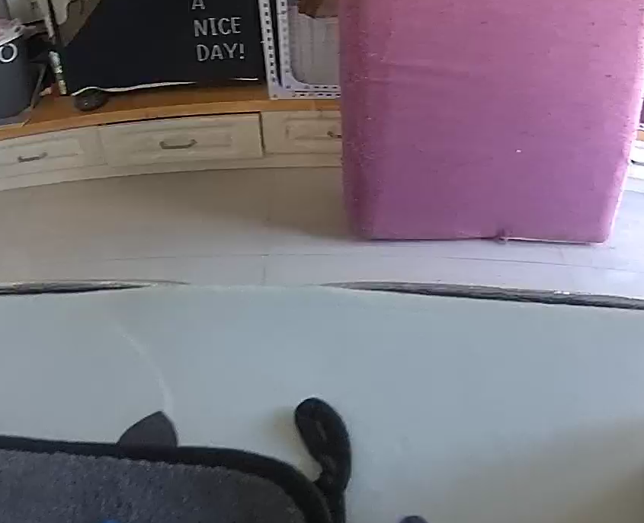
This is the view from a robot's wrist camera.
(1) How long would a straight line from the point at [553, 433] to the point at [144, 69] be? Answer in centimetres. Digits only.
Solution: 159.3
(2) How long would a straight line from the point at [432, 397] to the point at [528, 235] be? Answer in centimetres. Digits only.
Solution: 133.7
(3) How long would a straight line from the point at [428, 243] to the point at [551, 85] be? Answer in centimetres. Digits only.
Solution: 52.6
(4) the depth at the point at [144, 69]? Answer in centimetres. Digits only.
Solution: 154.7
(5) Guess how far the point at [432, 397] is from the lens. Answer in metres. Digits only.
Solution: 0.236
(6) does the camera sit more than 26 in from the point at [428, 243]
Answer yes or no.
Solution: yes
